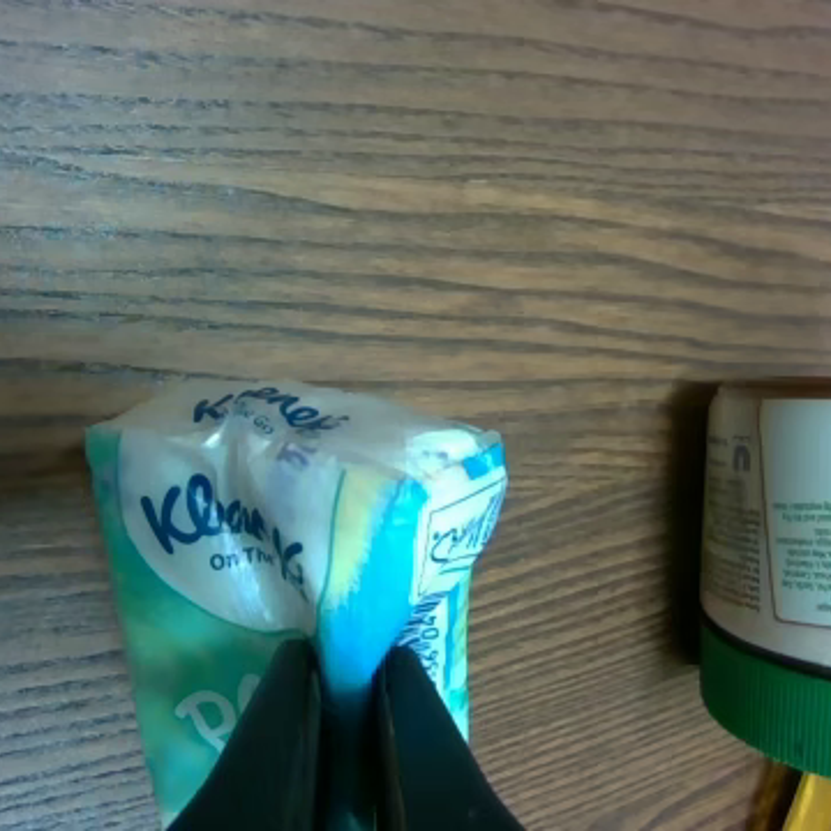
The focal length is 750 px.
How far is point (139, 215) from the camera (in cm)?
13.7
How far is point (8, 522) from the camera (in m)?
0.132
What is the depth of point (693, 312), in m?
0.199
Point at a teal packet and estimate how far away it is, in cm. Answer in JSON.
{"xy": [296, 499], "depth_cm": 9.0}
